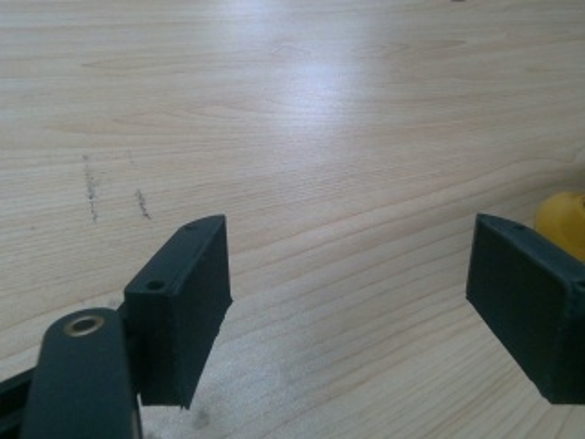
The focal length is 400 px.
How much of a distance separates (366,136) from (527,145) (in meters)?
0.129

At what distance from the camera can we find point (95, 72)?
249 millimetres

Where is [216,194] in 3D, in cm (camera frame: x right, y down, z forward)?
(-3.9, -1.3, 20.6)

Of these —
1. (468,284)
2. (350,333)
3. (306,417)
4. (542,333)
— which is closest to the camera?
(542,333)

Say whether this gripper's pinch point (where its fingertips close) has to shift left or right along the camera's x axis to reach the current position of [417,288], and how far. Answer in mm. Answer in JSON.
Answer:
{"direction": "right", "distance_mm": 47}

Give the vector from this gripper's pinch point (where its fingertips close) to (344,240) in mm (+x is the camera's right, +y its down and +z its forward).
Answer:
(12, 3, 89)

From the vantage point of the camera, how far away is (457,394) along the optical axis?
162 millimetres

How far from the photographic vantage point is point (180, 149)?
221 mm

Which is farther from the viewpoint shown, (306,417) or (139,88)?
(139,88)

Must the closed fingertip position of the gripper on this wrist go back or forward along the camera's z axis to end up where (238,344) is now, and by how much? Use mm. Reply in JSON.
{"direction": "forward", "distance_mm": 47}

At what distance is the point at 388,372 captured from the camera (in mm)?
163

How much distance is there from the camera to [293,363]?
159 mm

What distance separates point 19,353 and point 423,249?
0.181m

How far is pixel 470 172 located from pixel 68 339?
0.247 metres

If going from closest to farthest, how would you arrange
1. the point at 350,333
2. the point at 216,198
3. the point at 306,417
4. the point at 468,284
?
the point at 468,284, the point at 306,417, the point at 350,333, the point at 216,198

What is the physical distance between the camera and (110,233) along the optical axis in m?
0.182

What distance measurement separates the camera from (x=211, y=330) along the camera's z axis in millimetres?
90

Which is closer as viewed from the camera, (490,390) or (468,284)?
(468,284)

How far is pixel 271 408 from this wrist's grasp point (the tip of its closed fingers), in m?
0.075

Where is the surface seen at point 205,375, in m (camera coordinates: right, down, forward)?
(-0.033, 0.059, 0.151)

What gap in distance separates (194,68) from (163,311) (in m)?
0.235

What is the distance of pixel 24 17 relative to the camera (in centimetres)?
27.2

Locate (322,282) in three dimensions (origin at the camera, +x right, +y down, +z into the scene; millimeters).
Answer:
(14, 29, 184)

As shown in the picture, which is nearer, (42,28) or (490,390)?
(490,390)

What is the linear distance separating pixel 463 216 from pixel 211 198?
0.144 meters

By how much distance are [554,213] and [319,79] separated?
0.580 feet

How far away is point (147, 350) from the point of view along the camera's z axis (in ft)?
0.234
